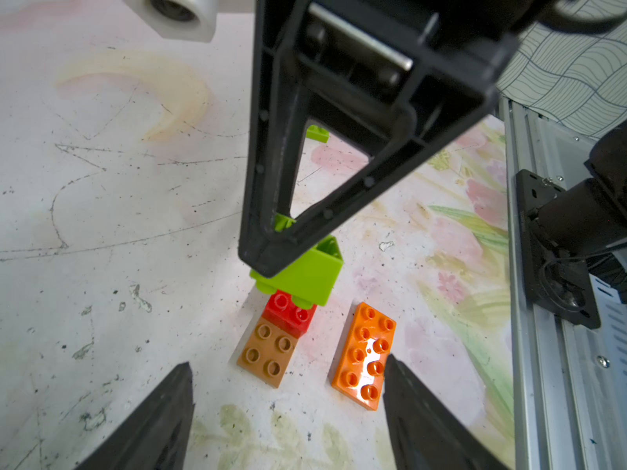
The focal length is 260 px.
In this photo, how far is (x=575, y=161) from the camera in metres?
0.47

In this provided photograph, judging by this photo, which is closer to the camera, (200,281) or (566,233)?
(200,281)

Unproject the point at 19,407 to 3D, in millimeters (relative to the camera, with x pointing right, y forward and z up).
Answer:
(-164, 133, -90)

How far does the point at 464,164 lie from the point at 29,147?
19.09 inches

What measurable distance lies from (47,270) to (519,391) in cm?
37.5

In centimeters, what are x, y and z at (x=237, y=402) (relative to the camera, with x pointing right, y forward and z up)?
(-5.0, 16.9, -10.2)

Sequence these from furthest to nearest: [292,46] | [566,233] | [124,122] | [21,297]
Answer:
[566,233], [124,122], [21,297], [292,46]

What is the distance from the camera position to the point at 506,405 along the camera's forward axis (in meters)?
0.23

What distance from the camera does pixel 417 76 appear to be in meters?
0.06

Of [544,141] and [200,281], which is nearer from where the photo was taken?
[200,281]

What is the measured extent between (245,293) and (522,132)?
1.748 feet

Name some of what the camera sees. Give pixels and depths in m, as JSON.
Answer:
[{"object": "orange brick", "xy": [366, 354], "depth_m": 0.203}]

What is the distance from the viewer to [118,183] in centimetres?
21.2

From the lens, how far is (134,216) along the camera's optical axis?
0.668 feet

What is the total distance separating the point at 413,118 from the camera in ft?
0.21

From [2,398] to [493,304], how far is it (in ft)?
1.24

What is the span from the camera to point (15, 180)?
0.19m

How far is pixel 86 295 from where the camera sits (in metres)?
0.17
